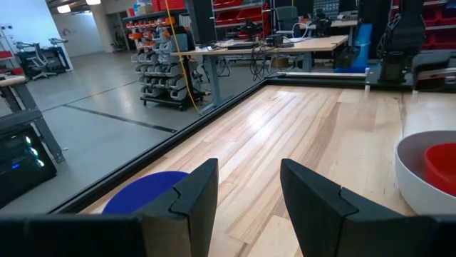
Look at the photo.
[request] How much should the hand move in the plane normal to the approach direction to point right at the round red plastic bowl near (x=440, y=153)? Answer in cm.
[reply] 26.8 cm to the right, then 7.6 cm down
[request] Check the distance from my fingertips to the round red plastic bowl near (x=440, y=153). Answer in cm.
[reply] approx. 33.0 cm
